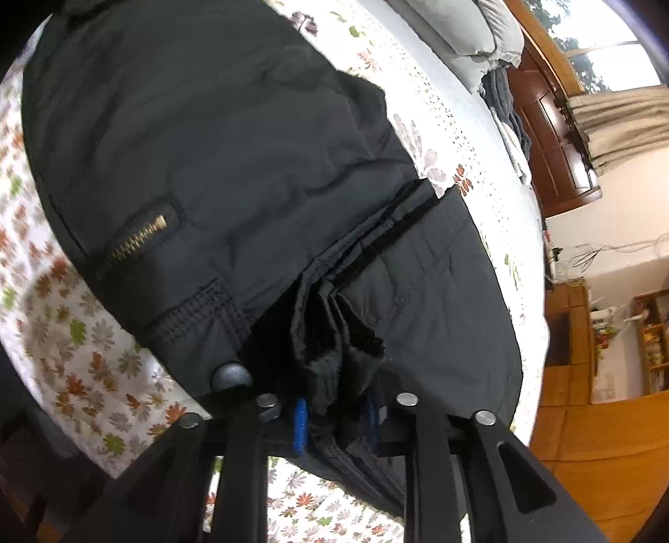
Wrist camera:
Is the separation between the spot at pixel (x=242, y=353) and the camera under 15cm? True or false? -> true
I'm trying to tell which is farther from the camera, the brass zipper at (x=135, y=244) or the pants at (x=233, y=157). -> the pants
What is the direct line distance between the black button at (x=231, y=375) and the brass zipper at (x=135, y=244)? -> 6.9cm
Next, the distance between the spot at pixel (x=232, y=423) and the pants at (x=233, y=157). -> 12.6cm
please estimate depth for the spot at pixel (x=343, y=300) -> 11.4cm
